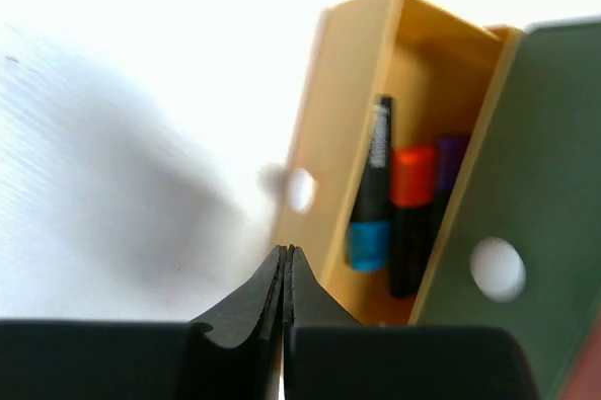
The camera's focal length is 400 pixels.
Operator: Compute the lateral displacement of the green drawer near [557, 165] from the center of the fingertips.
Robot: 9.7 centimeters to the right, more or less.
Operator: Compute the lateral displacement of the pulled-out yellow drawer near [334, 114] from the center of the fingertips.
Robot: 2.0 centimeters to the right, more or less.
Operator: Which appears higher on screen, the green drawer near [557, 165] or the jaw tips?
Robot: The green drawer near [557, 165] is higher in the picture.
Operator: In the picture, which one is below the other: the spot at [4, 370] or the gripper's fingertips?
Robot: The spot at [4, 370] appears below the gripper's fingertips in the picture.
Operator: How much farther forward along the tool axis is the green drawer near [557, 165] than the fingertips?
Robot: Close to 2.1 centimeters.
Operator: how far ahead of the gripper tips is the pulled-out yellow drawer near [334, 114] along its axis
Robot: About 6.8 centimeters.
